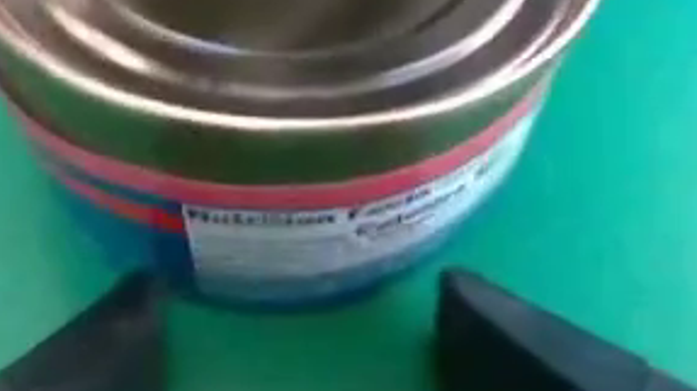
the spot at column 635, row 309 or the spot at column 161, row 268 in front ... the spot at column 161, row 268
lens-to-spot at column 18, row 78 distance ... 8.2 cm
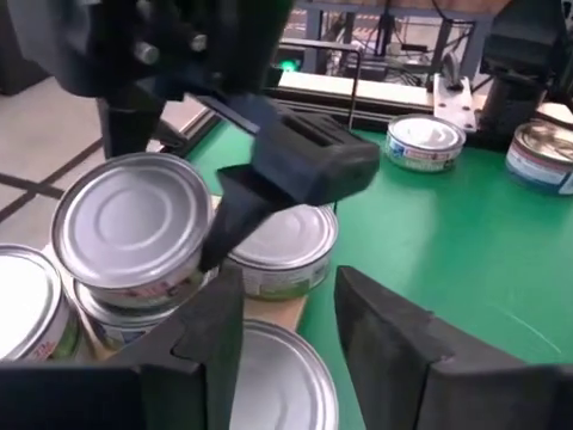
the spot at column 533, row 344 or the spot at column 466, row 149 in front ... the spot at column 533, row 344
lens-to-spot at column 528, row 23 distance ... 40.4 cm
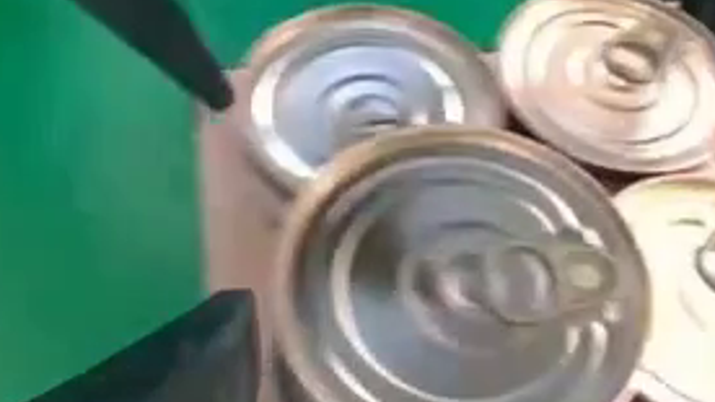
the spot at column 379, row 351 or the spot at column 244, row 213 in front ... the spot at column 379, row 351
lens-to-spot at column 343, row 271 distance ... 19.8 cm
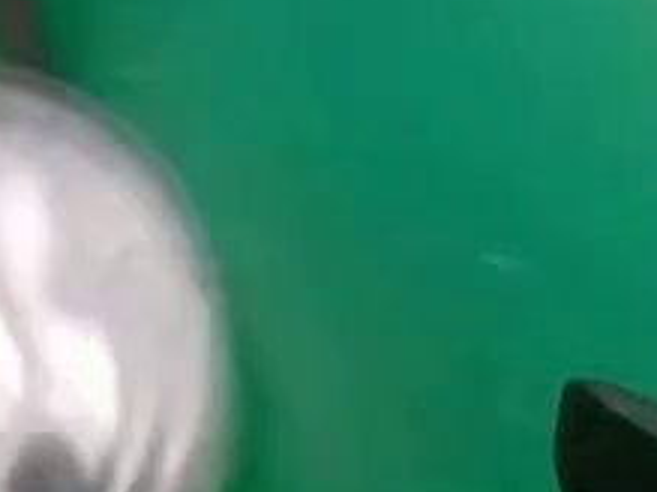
lens-to-spot at column 625, row 181 distance ... 15.7 cm
